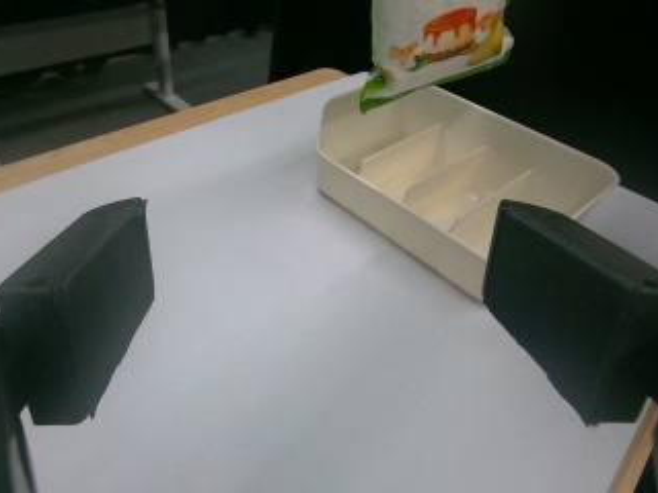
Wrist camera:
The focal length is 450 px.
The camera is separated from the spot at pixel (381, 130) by 19.9 in.
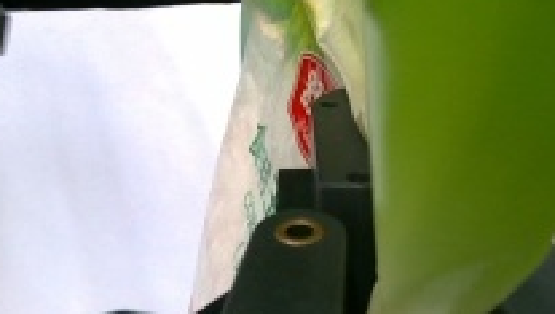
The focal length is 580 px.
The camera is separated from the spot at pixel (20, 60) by 20.8 in.
